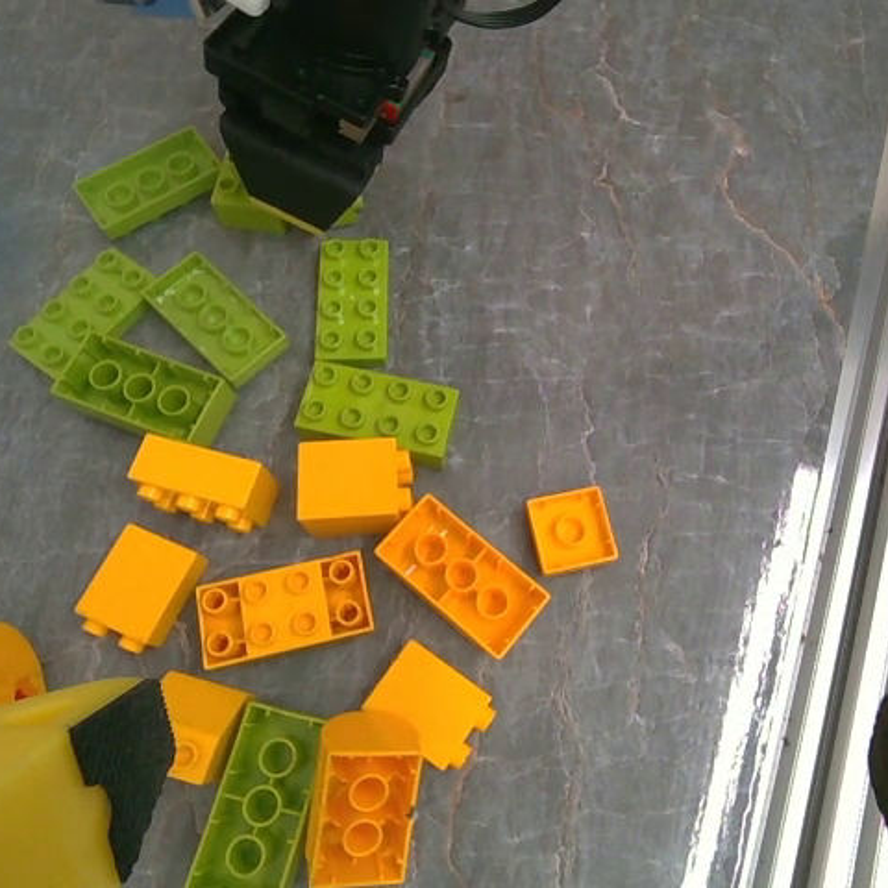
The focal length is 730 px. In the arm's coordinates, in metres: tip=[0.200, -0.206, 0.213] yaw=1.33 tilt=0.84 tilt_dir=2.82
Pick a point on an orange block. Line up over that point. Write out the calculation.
Orange block: at (313, 602)
Going straight down, the gripper lands at: (482, 729)
Offset right in the image ≈ -0.065 m
Offset up in the image ≈ 0.046 m
Image right, in the arm's axes = (cos(yaw), sin(yaw)) = (cos(1.33), sin(1.33)) = (0.238, 0.971)
Image up, in the arm's axes = (-sin(yaw), cos(yaw)) = (-0.971, 0.238)
Move = offset right × image right + offset up × image up = -0.065 × (0.238, 0.971) + 0.046 × (-0.971, 0.238) = (-0.060, -0.052) m
New position = tip + move = (0.200, -0.206) + (-0.060, -0.052) = (0.140, -0.258) m
Length of the move = √((-0.060)² + (-0.052)²) = 0.079 m
Lined up before the move (within 0.02 m)? 0.079 ≥ 0.02, so no
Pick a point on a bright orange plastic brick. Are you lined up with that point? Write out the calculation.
Bright orange plastic brick: at (433, 550)
Going straight down, the gripper lands at: (482, 729)
Offset right in the image ≈ -0.020 m
Offset up in the image ≈ 0.066 m
Image right, in the arm's axes = (cos(yaw), sin(yaw)) = (cos(1.33), sin(1.33)) = (0.238, 0.971)
Image up, in the arm's axes = (-sin(yaw), cos(yaw)) = (-0.971, 0.238)
Move = offset right × image right + offset up × image up = -0.020 × (0.238, 0.971) + 0.066 × (-0.971, 0.238) = (-0.069, -0.004) m
New position = tip + move = (0.200, -0.206) + (-0.069, -0.004) = (0.131, -0.210) m
Length of the move = √((-0.069)² + (-0.004)²) = 0.069 m
Lined up (within 0.02 m)? 0.069 ≥ 0.02, so no
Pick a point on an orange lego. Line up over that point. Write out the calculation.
Orange lego: at (137, 592)
Going straight down, the gripper lands at: (482, 729)
Offset right in the image ≈ -0.133 m
Offset up in the image ≈ 0.049 m
Image right, in the arm's axes = (cos(yaw), sin(yaw)) = (cos(1.33), sin(1.33)) = (0.238, 0.971)
Image up, in the arm's axes = (-sin(yaw), cos(yaw)) = (-0.971, 0.238)
Move = offset right × image right + offset up × image up = -0.133 × (0.238, 0.971) + 0.049 × (-0.971, 0.238) = (-0.079, -0.117) m
New position = tip + move = (0.200, -0.206) + (-0.079, -0.117) = (0.121, -0.323) m
Length of the move = √((-0.079)² + (-0.117)²) = 0.141 m
Lined up before the move (within 0.02 m)? 0.141 ≥ 0.02, so no
